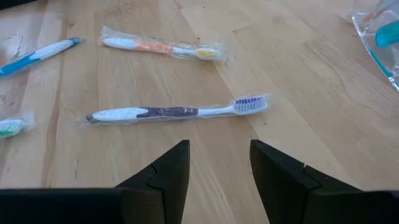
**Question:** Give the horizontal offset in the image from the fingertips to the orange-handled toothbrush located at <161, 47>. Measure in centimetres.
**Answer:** left: 6.2 cm

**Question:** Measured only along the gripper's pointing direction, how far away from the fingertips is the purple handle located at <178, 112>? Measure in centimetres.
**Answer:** approximately 8.8 cm

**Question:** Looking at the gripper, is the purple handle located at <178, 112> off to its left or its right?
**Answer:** left

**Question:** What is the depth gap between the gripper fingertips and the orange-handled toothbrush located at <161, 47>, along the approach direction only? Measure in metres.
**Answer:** approximately 0.177 m

